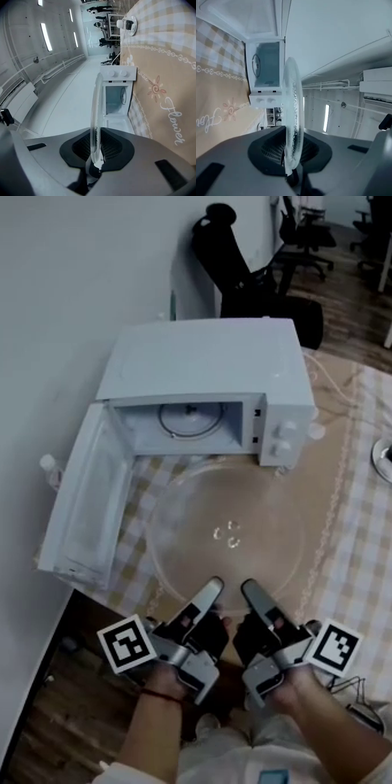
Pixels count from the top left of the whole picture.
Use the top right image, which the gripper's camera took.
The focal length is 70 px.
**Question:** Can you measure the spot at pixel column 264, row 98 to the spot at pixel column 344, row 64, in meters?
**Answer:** Approx. 1.890 meters

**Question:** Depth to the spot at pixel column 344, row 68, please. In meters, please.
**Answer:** Approx. 1.589 meters

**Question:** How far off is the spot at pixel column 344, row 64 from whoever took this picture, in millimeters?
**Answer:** Approx. 1322 millimeters

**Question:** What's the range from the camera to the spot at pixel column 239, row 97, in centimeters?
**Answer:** Approx. 27.9 centimeters

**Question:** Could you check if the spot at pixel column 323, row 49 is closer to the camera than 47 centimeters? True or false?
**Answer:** False

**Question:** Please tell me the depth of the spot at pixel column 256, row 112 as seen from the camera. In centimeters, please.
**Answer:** Approx. 52.2 centimeters

